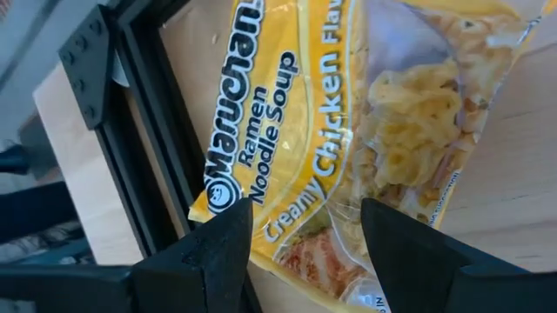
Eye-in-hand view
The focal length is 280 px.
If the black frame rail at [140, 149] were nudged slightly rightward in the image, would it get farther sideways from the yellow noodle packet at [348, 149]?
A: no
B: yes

A

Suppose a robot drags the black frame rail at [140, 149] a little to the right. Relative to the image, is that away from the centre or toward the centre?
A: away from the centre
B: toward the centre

B

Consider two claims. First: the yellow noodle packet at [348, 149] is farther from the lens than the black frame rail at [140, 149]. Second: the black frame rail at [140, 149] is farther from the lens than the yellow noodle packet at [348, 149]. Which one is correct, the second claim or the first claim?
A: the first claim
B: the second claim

B

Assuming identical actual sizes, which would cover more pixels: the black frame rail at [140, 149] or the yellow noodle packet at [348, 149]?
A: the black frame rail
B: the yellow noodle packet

B

